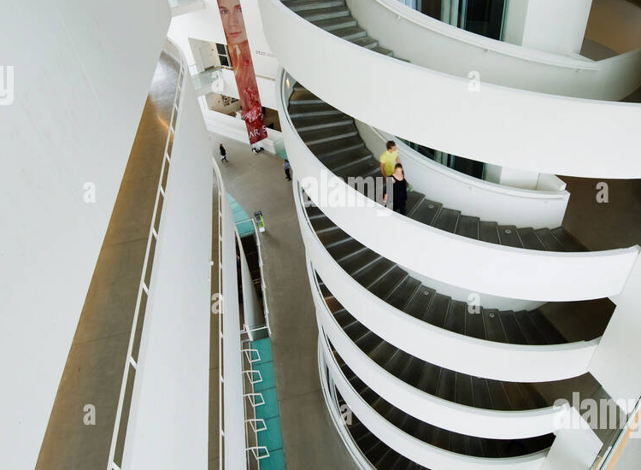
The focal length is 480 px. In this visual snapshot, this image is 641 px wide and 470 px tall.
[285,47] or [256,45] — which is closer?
[285,47]

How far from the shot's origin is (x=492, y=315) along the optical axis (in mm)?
9194

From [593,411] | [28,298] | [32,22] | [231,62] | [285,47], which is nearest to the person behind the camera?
[28,298]

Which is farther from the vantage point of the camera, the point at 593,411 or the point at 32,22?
the point at 593,411

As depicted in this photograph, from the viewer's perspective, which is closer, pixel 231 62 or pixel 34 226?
pixel 34 226

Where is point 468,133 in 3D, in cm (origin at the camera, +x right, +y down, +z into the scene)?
(167, -113, 531)

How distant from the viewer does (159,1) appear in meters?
10.1

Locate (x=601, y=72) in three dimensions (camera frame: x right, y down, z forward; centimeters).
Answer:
(380, -220, 628)

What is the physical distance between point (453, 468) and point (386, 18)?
28.2 feet

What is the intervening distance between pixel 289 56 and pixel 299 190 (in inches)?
125

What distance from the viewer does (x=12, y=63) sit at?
4.26 metres

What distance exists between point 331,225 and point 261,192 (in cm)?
1132

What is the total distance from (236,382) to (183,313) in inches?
154

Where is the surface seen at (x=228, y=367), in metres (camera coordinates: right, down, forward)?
(-1.98, 2.89, 10.73)

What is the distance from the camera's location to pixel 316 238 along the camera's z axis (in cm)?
886

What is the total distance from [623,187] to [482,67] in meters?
5.64

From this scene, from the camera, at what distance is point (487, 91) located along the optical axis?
4990 mm

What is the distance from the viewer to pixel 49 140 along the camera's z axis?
4.67 metres

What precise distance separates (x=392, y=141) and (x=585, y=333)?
5362 mm

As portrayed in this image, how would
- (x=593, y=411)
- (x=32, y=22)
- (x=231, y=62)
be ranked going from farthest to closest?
(x=231, y=62) → (x=593, y=411) → (x=32, y=22)

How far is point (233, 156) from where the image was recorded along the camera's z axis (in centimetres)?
2361

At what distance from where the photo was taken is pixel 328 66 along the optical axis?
19.8ft

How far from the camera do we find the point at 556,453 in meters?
8.94
